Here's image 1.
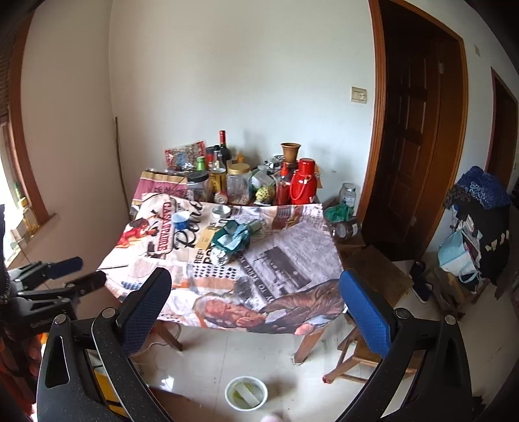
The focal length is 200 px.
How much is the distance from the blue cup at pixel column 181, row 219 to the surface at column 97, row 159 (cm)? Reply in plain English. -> I'd say 74.5 centimetres.
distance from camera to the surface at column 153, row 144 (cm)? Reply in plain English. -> 102.0 centimetres or so.
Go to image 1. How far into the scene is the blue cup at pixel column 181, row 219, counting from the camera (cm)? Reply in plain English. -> Maybe 67.9 centimetres.
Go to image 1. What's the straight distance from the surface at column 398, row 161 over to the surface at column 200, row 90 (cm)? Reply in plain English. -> Best guess: 178.1 centimetres.
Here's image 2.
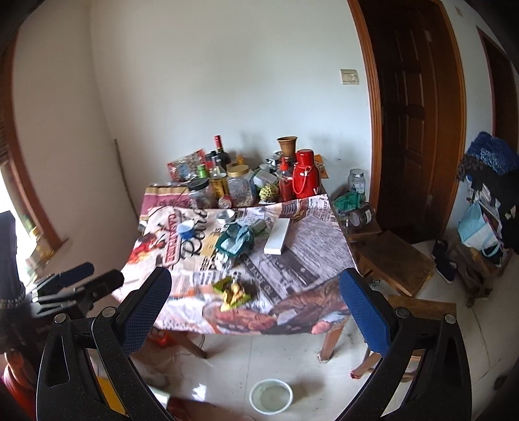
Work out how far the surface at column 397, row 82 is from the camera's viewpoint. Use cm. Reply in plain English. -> That's 112.2 centimetres.
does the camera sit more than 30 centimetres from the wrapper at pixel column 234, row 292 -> yes
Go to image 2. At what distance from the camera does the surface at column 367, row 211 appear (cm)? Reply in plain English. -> Its depth is about 90.2 centimetres.
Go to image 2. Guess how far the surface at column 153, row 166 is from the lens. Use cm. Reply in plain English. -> It's about 108.8 centimetres away.
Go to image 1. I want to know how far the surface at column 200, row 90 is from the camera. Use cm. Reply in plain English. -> Its depth is about 85.6 centimetres.
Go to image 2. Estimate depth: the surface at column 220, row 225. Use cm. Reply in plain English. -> Maybe 73.0 centimetres.
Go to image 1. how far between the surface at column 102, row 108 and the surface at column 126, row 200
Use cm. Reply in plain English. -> Looks like 64.4 centimetres.
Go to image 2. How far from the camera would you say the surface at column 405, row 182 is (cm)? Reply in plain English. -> It's 151.9 centimetres away.
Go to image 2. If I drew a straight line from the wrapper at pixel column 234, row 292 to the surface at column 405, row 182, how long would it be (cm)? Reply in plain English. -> They're about 192.6 centimetres apart.
